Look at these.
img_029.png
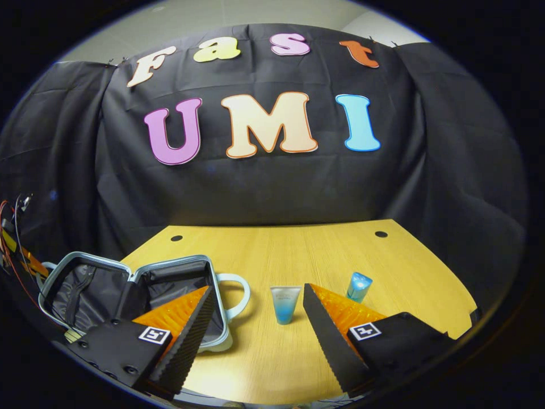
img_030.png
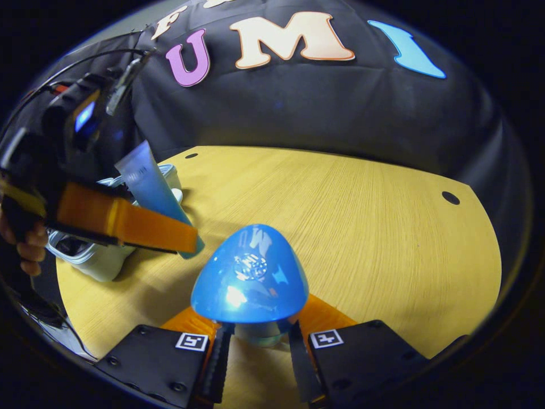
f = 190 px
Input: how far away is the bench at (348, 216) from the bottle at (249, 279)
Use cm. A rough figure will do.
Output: About 26 cm apart.
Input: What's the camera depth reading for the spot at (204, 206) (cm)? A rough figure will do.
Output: It's roughly 36 cm from the lens.
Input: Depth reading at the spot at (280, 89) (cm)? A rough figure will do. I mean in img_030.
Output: Depth: 48 cm.
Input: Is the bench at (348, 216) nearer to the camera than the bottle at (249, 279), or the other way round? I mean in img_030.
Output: The bottle is the nearer one.
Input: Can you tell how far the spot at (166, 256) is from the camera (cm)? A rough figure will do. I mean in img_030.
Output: I'd estimate 24 cm.
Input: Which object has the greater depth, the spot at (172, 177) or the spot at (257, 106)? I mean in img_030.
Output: The farther one is the spot at (257, 106).
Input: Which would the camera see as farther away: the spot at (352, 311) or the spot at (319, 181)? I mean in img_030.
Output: The spot at (319, 181) is deeper.
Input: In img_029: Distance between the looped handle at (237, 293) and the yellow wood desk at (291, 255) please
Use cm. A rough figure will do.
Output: My estimate is 24 cm.
